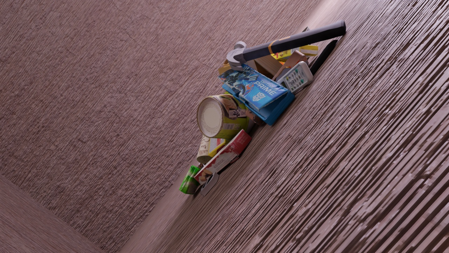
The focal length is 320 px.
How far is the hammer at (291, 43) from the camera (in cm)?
82.3
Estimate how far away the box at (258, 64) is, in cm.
104.4
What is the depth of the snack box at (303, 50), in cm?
92.6
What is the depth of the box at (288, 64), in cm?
88.8
